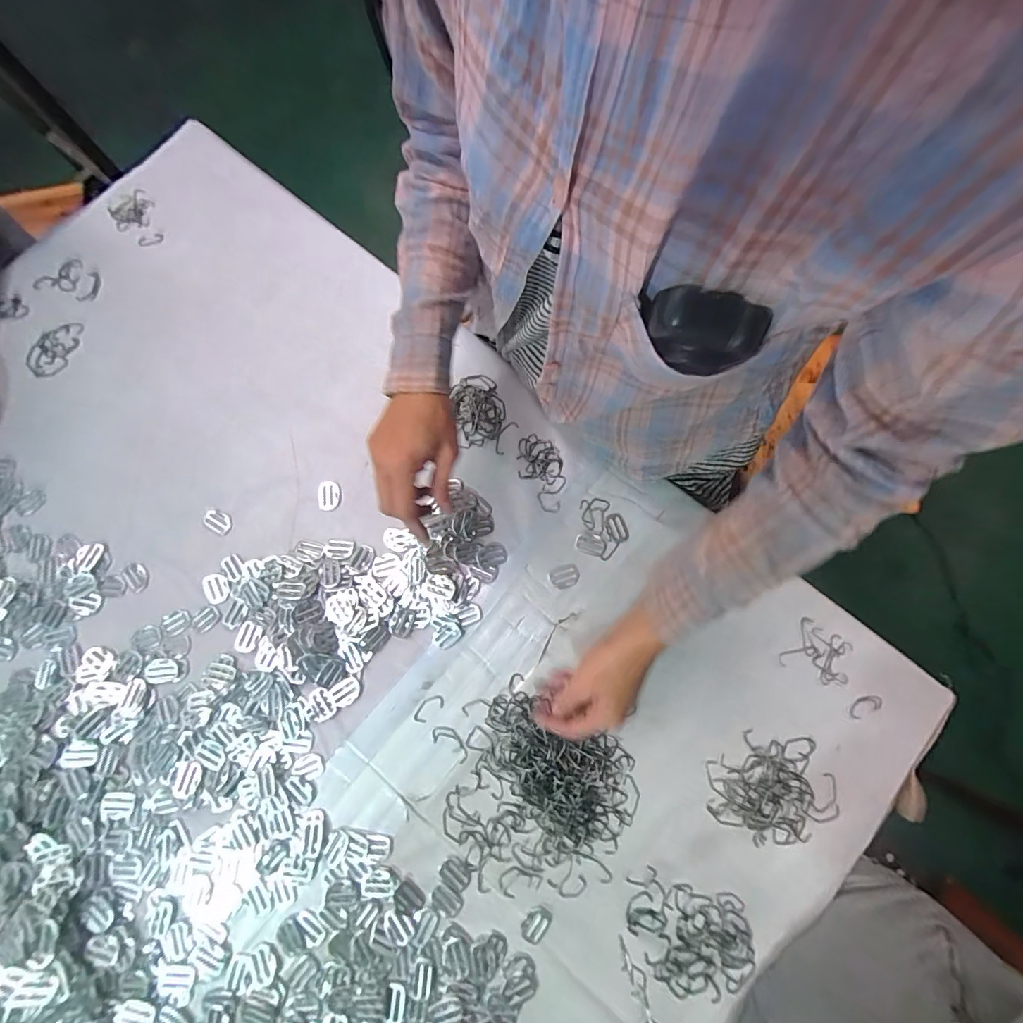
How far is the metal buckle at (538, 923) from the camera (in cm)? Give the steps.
Opposite edges: (546, 907), (526, 941)
Physical span ≈ 3.9 cm
Apparent span = √((546 - 526)² + (941 - 907)²) = 39 px
Focal length ≈ 460 px
Depth = focal length × physical span / apparent span = 460 × 3.9 / 39 = 46.0 cm
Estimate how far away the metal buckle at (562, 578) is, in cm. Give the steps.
Opposite edges: (548, 577), (579, 577)
Physical span ≈ 3.6 cm
Apparent span = 579 - 548 = 31 px
Depth = focal length × physical span / apparent span = 460 × 3.6 / 31 = 53.4 cm
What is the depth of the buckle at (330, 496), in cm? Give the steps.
Opposite edges: (329, 480), (329, 512)
Physical span ≈ 3.7 cm
Apparent span = 512 - 480 = 32 px
Depth = focal length × physical span / apparent span = 460 × 3.7 / 32 = 53.2 cm
